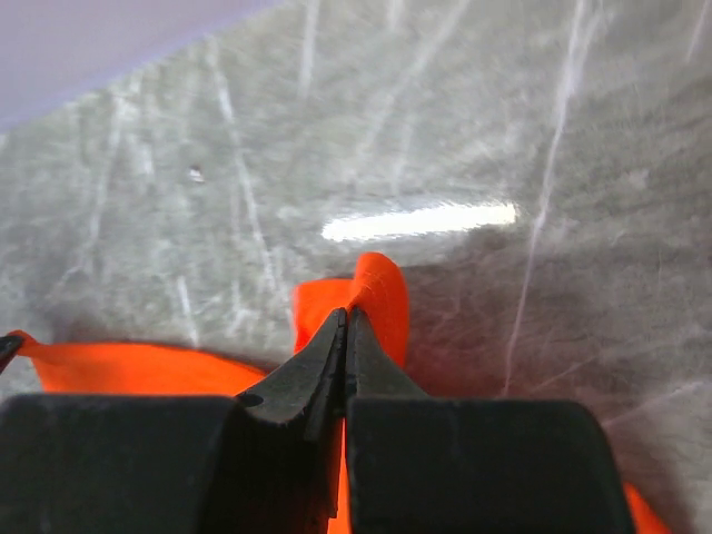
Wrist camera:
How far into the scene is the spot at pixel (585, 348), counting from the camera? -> 203 millimeters or so.
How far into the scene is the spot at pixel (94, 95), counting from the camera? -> 376 millimeters or so.
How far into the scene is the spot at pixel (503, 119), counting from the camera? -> 207 millimeters or so.
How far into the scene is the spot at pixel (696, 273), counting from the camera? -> 177 millimeters or so.
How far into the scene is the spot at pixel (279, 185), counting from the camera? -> 283 millimeters or so.
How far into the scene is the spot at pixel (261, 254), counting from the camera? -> 301 millimeters or so.
